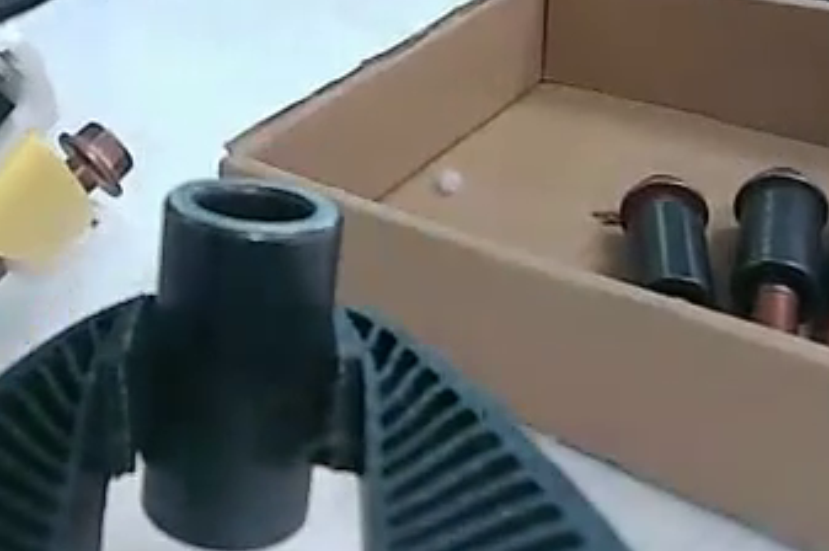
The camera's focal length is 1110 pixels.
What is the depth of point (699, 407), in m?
0.226
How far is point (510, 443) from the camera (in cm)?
10.3
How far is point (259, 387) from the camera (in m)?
0.120
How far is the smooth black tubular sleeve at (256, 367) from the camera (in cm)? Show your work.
True size ≈ 2.3 cm
Endpoints: (133, 354), (338, 377)
Size in the image = √((338 - 133)² + (377 - 354)²) = 206 px
Depth = focal length · true size / size in the image = 1110 · 2.3 / 206 = 12.4 cm
